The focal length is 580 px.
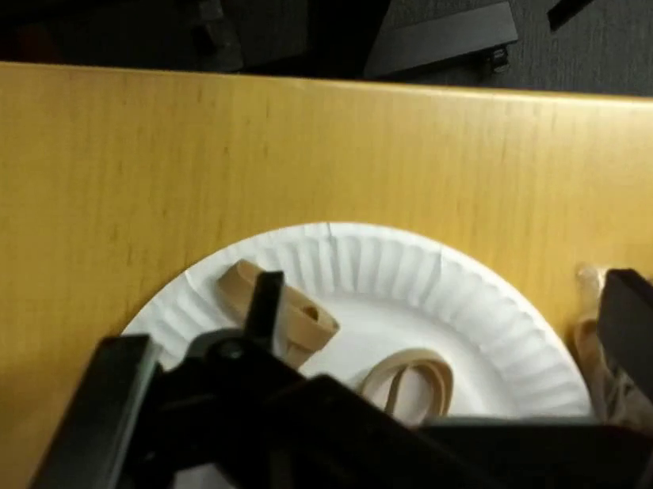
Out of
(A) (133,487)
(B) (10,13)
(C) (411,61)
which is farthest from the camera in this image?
(C) (411,61)

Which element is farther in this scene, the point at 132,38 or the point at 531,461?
the point at 132,38

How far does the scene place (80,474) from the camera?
0.085 metres

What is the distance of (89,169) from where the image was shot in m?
0.257

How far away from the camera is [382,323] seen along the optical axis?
0.260 m

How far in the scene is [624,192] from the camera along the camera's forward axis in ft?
0.867

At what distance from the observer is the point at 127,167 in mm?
258

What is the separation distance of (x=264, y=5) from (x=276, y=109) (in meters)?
0.754

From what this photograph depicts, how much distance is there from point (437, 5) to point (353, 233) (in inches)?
33.97

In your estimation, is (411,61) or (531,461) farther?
(411,61)

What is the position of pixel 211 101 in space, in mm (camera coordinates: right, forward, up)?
(-51, 258, 64)

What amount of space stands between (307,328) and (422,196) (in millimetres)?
79

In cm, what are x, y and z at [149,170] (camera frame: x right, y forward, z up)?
(-7.8, 25.8, 3.3)

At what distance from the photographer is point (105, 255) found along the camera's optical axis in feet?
0.849

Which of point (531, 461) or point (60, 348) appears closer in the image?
point (531, 461)

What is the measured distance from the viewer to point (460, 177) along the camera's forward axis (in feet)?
0.859

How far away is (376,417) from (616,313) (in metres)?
0.096

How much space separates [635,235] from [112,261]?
237mm

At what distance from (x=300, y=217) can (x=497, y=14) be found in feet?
2.727

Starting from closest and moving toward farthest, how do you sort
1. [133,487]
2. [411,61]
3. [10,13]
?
[133,487]
[10,13]
[411,61]

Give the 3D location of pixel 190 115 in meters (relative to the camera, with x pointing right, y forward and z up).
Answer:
(-0.060, 0.258, 0.057)

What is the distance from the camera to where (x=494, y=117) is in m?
0.261

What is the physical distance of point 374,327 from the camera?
26.0 centimetres
